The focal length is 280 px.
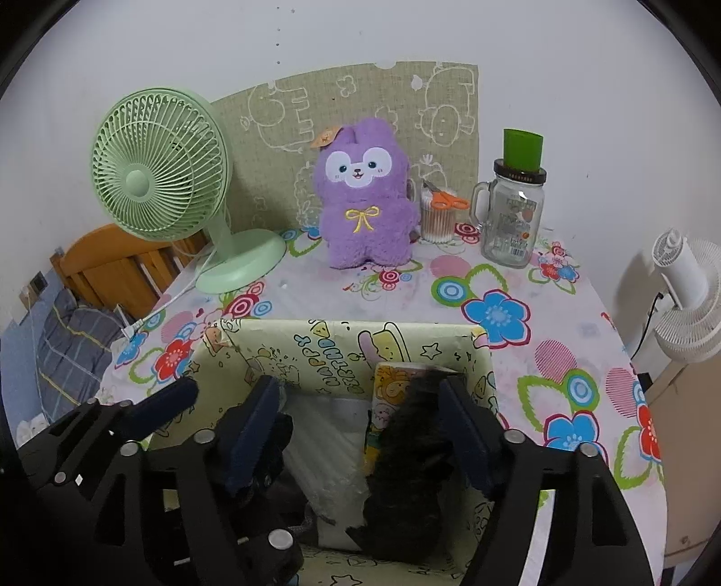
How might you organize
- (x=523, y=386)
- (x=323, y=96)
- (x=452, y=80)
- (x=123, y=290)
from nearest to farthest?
(x=523, y=386) < (x=452, y=80) < (x=323, y=96) < (x=123, y=290)

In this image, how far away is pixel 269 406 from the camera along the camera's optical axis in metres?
0.100

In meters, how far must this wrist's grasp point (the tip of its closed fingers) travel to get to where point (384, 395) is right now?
0.034

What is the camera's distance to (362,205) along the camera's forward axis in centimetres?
34.0

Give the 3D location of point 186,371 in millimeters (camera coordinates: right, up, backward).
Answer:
(-118, -43, -161)

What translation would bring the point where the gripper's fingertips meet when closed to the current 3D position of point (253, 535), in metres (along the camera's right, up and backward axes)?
(-0.032, -0.030, 0.072)

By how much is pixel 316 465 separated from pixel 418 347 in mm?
121

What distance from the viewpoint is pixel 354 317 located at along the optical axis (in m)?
0.321

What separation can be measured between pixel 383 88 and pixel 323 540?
522 mm

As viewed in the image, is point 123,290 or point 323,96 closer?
point 323,96

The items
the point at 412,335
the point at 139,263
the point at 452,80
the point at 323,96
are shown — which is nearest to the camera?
the point at 412,335

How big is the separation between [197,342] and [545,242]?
0.561 meters

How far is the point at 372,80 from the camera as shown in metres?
0.312

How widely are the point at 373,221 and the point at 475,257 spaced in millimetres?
158

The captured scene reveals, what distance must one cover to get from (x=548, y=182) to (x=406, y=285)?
1.113ft

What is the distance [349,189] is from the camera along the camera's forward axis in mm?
338

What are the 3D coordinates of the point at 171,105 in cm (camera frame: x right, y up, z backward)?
(-19.8, 21.6, -18.3)

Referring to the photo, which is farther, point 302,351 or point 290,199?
point 290,199

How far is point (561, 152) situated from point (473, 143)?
0.169m

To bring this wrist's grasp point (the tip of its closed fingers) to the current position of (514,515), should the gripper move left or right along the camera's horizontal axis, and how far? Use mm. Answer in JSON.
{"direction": "right", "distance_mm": 35}

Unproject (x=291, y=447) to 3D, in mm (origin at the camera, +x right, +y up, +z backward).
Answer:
(-55, -114, -204)

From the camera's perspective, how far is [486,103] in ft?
1.005

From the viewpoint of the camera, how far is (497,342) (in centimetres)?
26.4

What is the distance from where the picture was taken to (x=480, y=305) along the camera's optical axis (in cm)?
30.5

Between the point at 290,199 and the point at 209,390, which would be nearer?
the point at 209,390

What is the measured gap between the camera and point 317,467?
0.620ft

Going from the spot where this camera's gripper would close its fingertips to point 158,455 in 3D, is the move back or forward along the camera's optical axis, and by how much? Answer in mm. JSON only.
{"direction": "back", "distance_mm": 66}
